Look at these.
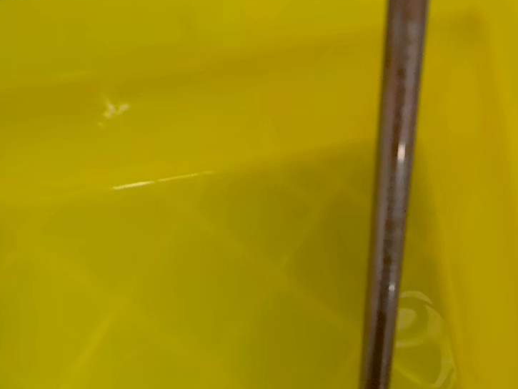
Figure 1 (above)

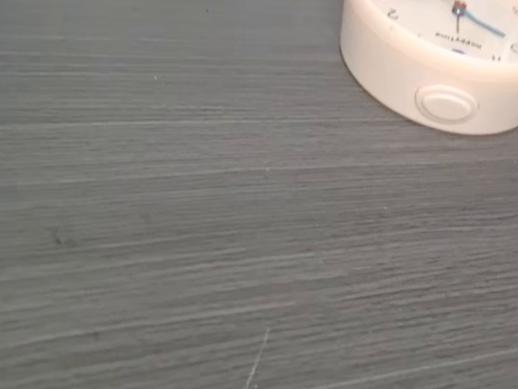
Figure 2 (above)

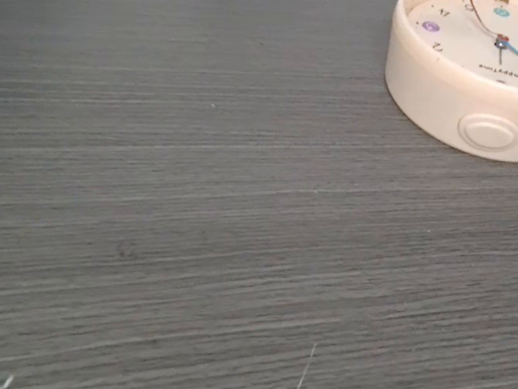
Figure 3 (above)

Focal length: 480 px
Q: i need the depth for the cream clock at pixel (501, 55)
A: 24.7 centimetres
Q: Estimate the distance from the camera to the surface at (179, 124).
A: 25.4 centimetres
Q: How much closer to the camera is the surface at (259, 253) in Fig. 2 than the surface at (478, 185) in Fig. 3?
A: 3.8 centimetres
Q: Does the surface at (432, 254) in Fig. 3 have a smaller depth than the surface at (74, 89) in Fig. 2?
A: Yes
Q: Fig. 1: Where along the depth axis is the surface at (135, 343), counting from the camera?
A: 15.6 centimetres
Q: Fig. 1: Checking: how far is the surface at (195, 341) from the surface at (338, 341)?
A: 4.3 centimetres
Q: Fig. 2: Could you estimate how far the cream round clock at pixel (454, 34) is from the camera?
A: 23.6 centimetres
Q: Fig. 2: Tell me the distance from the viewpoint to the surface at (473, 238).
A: 19.5 centimetres
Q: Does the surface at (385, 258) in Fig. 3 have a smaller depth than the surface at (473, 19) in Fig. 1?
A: No
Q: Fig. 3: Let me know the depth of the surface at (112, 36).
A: 31.2 centimetres
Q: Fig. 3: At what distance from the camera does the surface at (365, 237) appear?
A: 20.2 centimetres
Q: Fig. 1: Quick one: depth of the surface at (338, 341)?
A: 14.4 centimetres
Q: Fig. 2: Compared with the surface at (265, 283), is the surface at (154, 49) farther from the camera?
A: Yes
